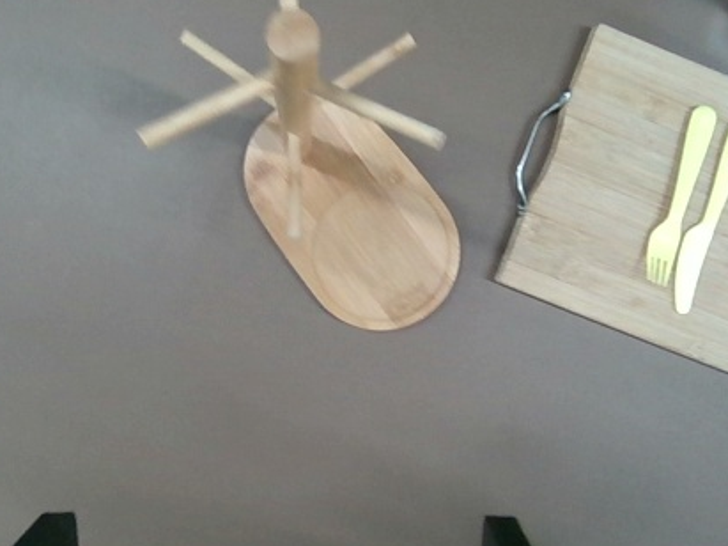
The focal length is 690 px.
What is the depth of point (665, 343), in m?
0.60
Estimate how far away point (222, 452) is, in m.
0.61
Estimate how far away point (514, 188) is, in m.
0.61
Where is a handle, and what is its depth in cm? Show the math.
Location: (700, 126)
Edge pixels: (675, 215), (707, 106)
Size in the image = √((707 - 675)² + (215 - 106)²) = 114 px
Real size ≈ 9.8 cm
Depth = focal length · real size / size in the image = 690 · 9.8 / 114 = 59.3 cm
